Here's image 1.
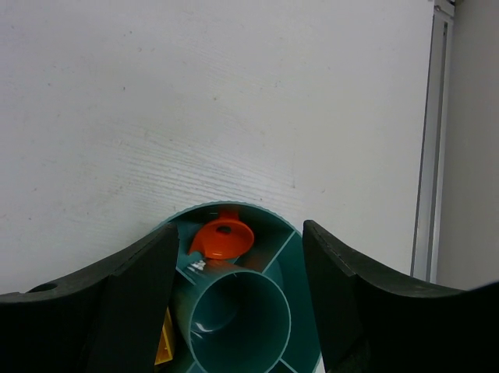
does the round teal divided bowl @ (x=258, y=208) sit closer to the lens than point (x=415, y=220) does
Yes.
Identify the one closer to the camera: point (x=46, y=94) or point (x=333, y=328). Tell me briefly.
Pretty sure it's point (x=333, y=328).
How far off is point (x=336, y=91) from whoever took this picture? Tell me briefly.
Maybe 14.8 inches.
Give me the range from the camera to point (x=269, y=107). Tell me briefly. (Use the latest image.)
Approximately 13.3 inches.
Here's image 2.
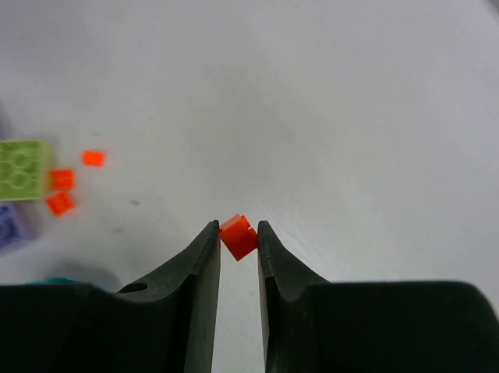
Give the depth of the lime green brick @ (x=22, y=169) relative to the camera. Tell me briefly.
Its depth is about 9.2 inches.
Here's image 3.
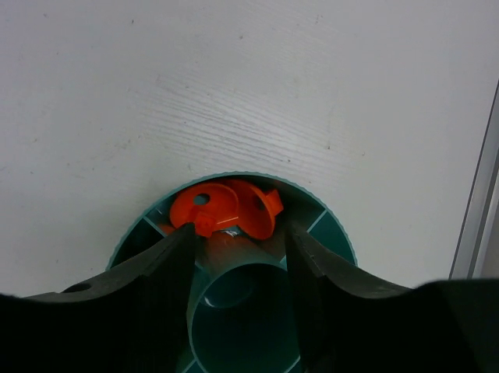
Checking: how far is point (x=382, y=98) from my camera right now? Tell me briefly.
Somewhere near 11.7 inches.
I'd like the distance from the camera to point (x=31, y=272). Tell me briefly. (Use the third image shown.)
Maybe 8.9 inches.
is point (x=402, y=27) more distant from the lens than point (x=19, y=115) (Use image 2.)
Yes.
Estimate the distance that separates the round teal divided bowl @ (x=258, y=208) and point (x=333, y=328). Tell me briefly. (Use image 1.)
About 5.0 inches.
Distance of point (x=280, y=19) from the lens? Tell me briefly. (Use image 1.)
Estimated at 14.3 inches.
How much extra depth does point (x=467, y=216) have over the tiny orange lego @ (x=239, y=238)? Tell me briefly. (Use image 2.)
I'd say 7.4 inches.
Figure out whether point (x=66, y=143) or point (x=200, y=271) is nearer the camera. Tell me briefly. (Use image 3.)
Looks like point (x=200, y=271).
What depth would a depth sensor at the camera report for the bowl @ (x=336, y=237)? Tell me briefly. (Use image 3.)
Maybe 7.6 inches.
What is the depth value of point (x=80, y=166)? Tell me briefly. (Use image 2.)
Approximately 10.3 inches.
